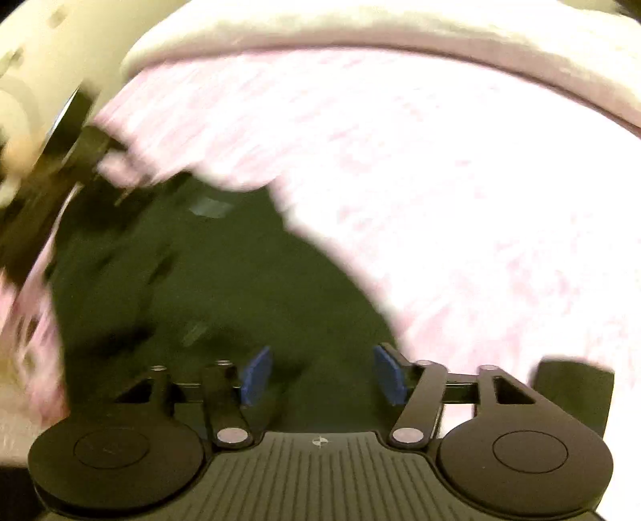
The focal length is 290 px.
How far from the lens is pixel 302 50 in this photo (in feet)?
1.233

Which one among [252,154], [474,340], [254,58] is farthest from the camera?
[254,58]

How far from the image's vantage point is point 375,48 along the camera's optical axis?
340 millimetres

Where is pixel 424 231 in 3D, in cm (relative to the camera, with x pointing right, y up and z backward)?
(9.1, 3.2, -21.8)

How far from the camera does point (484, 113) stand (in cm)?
25.5

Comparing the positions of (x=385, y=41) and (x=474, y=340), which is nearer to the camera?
(x=474, y=340)

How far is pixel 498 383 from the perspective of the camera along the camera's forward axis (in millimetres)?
75

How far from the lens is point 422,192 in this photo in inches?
9.14

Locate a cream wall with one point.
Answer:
(47, 47)

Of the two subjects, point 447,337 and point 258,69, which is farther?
point 258,69

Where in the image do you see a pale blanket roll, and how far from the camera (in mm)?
[360, 28], 360 mm

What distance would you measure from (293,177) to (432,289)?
157mm

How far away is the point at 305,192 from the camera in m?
0.257

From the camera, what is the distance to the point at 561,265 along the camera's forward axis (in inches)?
7.04

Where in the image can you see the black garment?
(240,280)

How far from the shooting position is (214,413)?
0.065m

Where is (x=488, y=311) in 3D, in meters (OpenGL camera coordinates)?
(0.129, -0.028, -0.183)

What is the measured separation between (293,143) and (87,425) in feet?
0.964

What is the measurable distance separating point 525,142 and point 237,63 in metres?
0.442

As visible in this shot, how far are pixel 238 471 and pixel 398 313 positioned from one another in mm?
170
